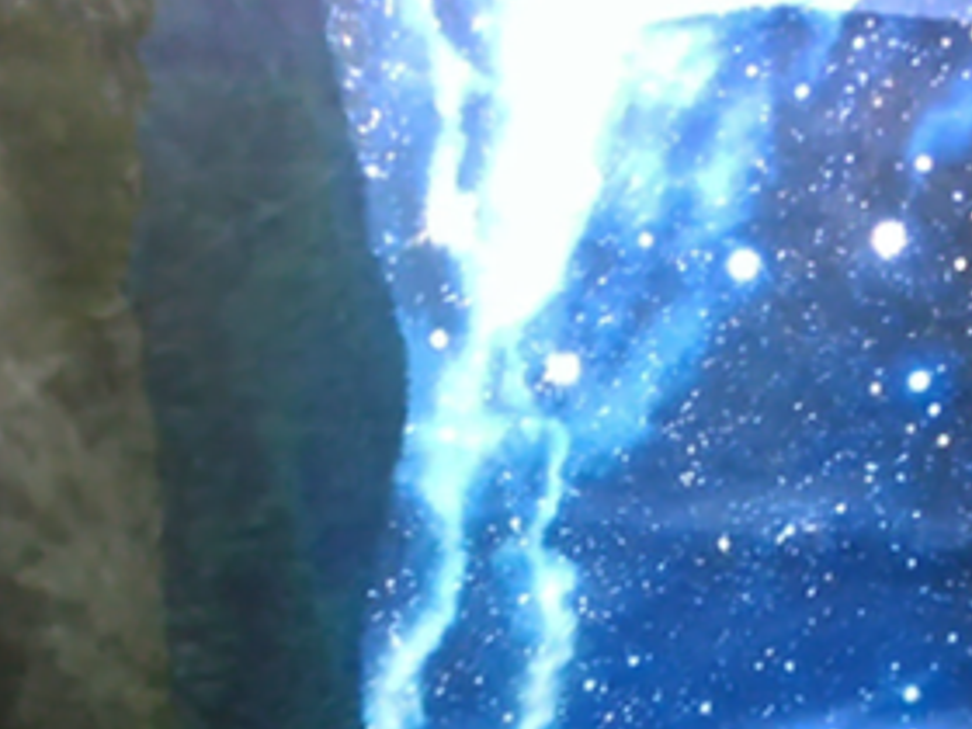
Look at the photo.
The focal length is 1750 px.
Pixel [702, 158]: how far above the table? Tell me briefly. Relative to the table, the height of pixel [702, 158] is 0 millimeters.
